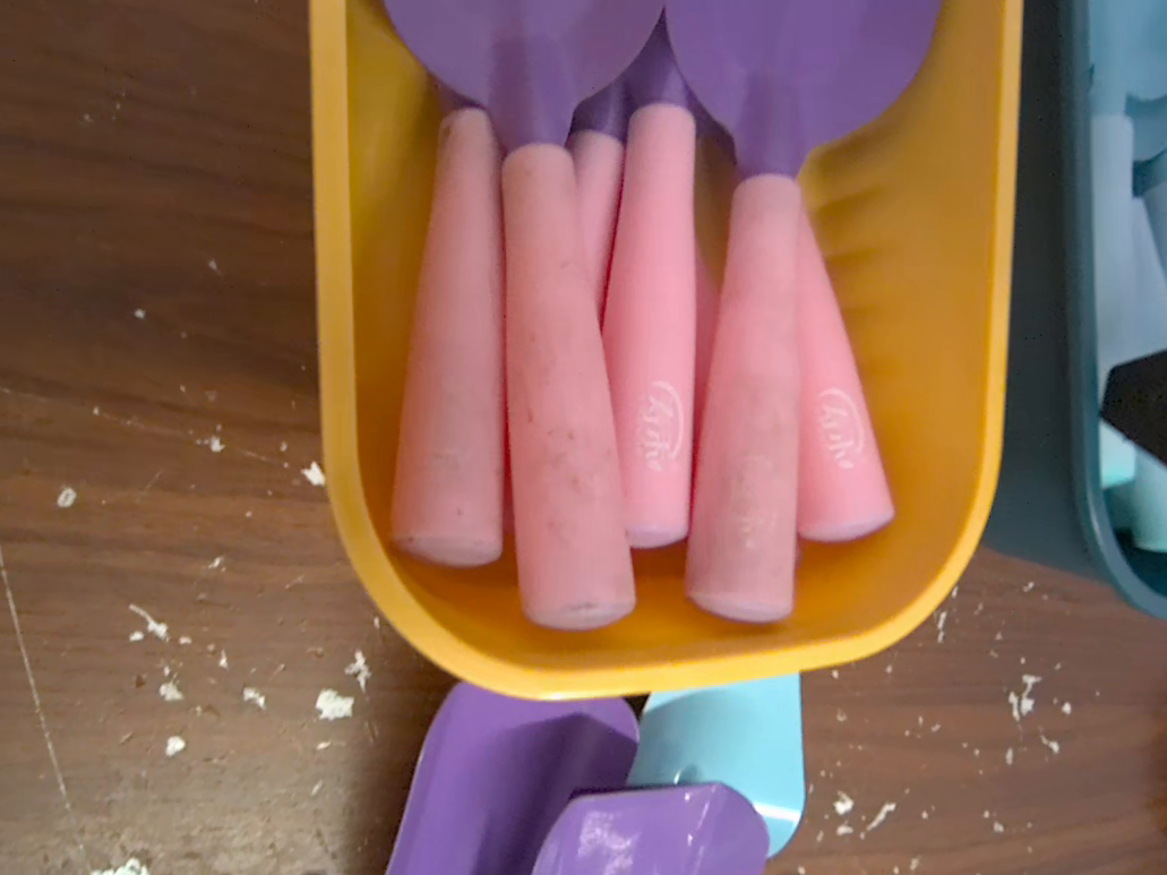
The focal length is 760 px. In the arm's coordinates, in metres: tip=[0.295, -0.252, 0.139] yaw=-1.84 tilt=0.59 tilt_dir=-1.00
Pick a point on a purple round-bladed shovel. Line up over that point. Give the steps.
Purple round-bladed shovel: at (508, 762)
Going straight down, the gripper lands at: (359, 615)
Error right in the picture ≈ 0.037 m
Error up in the picture ≈ -0.039 m
Picture right, in the arm's axes = (cos(yaw), sin(yaw)) = (cos(-1.84), sin(-1.84)) = (-0.266, -0.964)
Picture up, in the arm's axes = (-sin(yaw), cos(yaw)) = (0.964, -0.266)
Move = error right × picture right + error up × picture up = 0.037 × (-0.266, -0.964) + (-0.039) × (0.964, -0.266) = (-0.047, -0.025) m
New position = tip + move = (0.295, -0.252) + (-0.047, -0.025) = (0.248, -0.277) m
Distance to move = √((-0.047)² + (-0.025)²) = 0.053 m
Lined up before moving (within 0.02 m)? 0.053 ≥ 0.02, so no
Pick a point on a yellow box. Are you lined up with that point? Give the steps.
Yellow box: at (908, 191)
Going straight down, the gripper lands at: (359, 615)
Error right in the picture ≈ 0.143 m
Error up in the picture ≈ 0.108 m
Picture right, in the arm's axes = (cos(yaw), sin(yaw)) = (cos(-1.84), sin(-1.84)) = (-0.266, -0.964)
Picture up, in the arm's axes = (-sin(yaw), cos(yaw)) = (0.964, -0.266)
Move = error right × picture right + error up × picture up = 0.143 × (-0.266, -0.964) + 0.108 × (0.964, -0.266) = (0.066, -0.167) m
New position = tip + move = (0.295, -0.252) + (0.066, -0.167) = (0.361, -0.419) m
Distance to move = √(0.066² + (-0.167)²) = 0.180 m
Lined up (within 0.02 m)? 0.180 ≥ 0.02, so no
